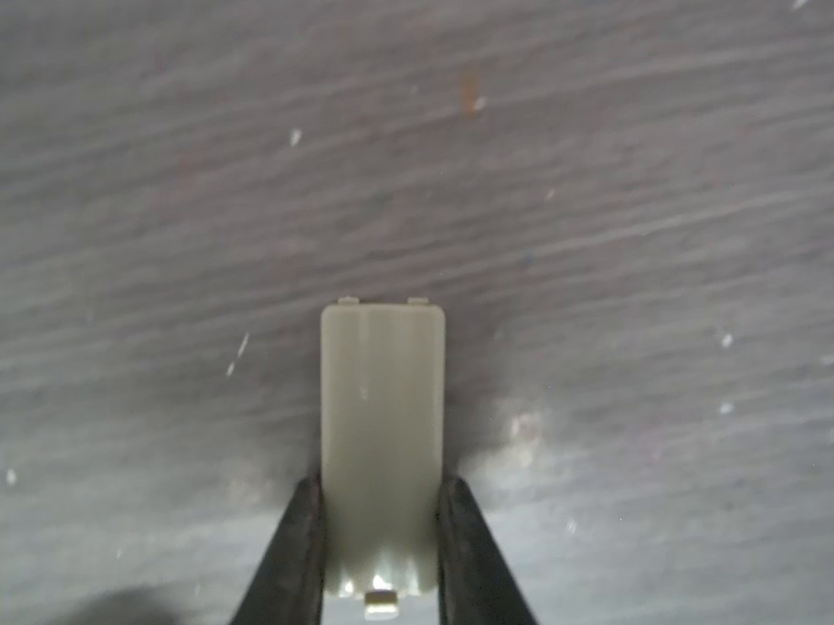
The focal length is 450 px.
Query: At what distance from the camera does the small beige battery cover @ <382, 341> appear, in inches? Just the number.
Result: 3.4
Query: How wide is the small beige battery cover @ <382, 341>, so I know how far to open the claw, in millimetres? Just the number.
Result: 23
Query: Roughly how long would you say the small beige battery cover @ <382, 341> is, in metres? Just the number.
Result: 0.059
